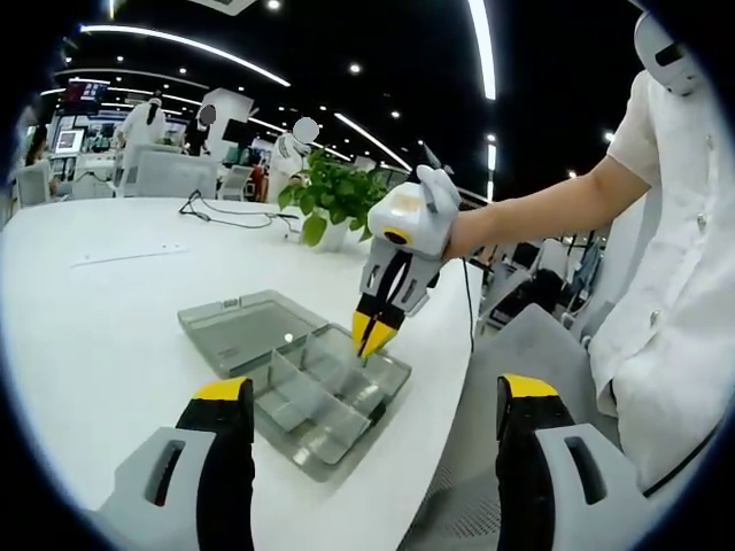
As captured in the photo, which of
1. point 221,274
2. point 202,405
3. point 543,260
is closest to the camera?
point 202,405

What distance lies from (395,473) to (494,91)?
330.9 centimetres

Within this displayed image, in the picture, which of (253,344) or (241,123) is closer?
(253,344)

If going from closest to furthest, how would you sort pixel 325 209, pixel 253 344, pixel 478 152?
pixel 253 344 → pixel 325 209 → pixel 478 152

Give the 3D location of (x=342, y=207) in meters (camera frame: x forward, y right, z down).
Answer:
(0.692, -0.089, -0.198)

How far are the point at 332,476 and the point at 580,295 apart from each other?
3.088m

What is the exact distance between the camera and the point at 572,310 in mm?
2080

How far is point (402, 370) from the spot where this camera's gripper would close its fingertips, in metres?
0.156

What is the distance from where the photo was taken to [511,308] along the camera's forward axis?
8.814 feet

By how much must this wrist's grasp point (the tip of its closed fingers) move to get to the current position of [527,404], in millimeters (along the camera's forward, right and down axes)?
(-45, 58, -7)

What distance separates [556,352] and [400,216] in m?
0.276

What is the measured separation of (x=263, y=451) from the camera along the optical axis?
14.8cm

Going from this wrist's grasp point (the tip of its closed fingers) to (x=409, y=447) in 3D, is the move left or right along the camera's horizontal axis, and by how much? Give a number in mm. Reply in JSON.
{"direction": "right", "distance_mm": 34}

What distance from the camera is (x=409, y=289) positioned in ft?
0.818

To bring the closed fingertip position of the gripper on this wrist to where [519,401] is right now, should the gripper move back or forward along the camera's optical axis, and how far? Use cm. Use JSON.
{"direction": "back", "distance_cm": 4.1}

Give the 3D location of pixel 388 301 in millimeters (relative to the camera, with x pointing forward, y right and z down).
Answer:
(254, 17, 29)

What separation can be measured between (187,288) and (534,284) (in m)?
3.189

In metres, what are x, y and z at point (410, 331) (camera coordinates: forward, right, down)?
(0.456, 0.073, 0.110)

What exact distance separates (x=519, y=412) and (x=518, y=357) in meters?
0.301

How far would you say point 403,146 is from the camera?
4983 mm

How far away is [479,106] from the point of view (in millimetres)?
2773

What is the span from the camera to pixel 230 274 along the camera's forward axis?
403 mm

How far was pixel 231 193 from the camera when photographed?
2.532m

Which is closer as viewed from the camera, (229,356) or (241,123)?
(229,356)

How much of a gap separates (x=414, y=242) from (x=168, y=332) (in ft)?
0.999

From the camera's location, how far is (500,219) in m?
0.267

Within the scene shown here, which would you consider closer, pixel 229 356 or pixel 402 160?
pixel 229 356
